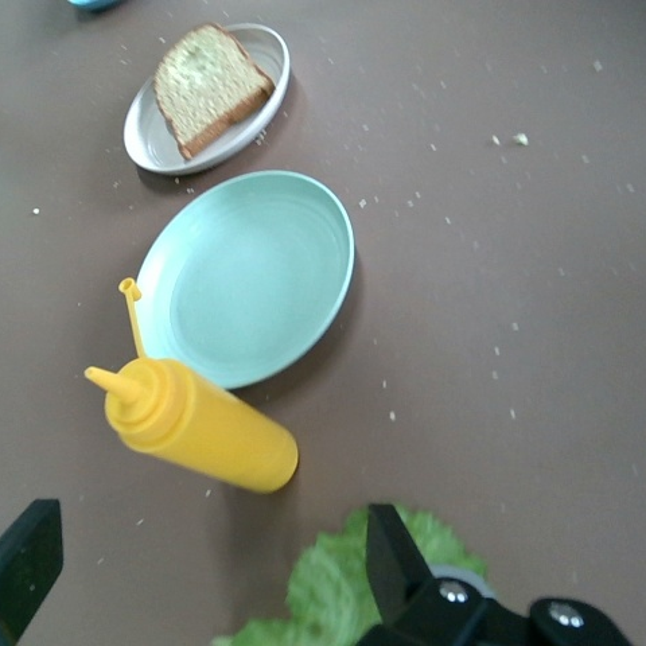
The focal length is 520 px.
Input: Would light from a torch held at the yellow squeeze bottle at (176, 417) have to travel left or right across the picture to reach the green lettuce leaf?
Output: right
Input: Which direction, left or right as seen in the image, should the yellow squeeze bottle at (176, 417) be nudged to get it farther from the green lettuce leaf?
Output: left
